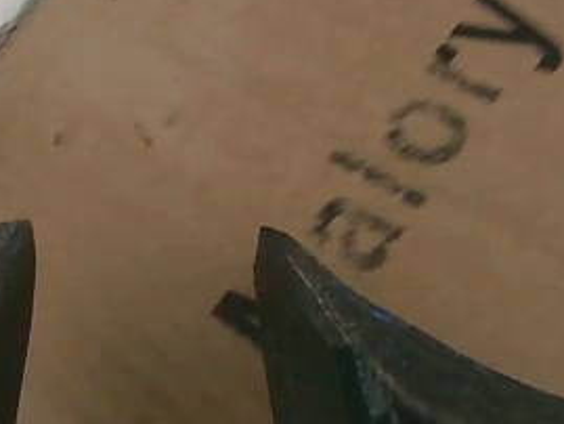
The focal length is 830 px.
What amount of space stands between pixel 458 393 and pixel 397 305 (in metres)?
0.06

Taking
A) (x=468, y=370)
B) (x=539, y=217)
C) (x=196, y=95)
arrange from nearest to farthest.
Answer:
(x=468, y=370), (x=539, y=217), (x=196, y=95)

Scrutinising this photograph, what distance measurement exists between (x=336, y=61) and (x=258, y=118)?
0.02 m

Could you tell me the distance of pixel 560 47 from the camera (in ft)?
0.50

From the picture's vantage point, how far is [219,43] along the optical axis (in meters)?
0.17

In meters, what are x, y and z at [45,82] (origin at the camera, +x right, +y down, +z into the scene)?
(-0.055, -0.030, 0.185)

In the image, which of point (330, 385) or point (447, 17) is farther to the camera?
point (447, 17)

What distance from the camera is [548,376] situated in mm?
132

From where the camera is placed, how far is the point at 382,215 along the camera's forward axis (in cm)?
14.8

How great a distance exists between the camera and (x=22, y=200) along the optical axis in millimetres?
173

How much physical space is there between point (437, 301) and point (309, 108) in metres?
0.04

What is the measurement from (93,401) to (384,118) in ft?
0.24

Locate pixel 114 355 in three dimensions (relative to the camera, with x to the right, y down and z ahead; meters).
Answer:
(-0.031, 0.027, 0.152)

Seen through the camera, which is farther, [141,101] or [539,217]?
[141,101]

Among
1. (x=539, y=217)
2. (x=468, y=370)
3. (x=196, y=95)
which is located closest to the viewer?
(x=468, y=370)

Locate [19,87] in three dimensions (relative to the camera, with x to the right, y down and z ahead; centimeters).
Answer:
(-6.2, -2.9, 18.7)

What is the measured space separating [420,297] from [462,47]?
48 millimetres

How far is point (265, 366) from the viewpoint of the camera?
0.467 ft

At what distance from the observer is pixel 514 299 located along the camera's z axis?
137 mm

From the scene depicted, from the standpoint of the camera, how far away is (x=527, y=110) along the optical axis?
149 mm

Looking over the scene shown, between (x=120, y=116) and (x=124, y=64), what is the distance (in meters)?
0.01

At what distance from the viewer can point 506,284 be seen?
0.14 m

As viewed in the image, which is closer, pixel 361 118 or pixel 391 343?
pixel 391 343
